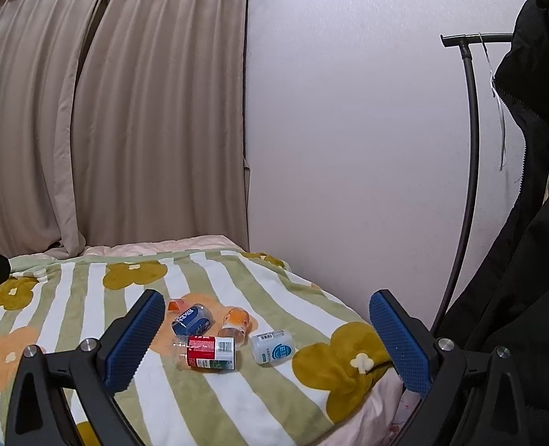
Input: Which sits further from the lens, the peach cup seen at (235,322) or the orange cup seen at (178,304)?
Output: orange cup
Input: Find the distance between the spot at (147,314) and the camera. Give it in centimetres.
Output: 9.1
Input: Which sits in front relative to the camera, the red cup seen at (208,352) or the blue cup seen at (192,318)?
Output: red cup
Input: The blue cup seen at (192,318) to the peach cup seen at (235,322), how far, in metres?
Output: 0.098
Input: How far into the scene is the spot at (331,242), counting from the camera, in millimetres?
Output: 858
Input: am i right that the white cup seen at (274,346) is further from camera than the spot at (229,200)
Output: no
